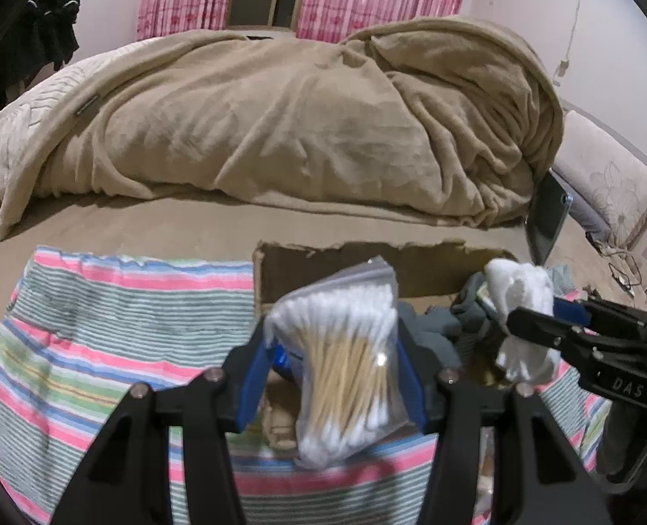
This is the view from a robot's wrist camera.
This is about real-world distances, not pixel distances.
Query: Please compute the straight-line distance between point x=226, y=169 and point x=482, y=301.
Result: 0.331 metres
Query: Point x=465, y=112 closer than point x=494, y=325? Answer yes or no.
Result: No
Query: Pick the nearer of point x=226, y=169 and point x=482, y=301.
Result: Point x=482, y=301
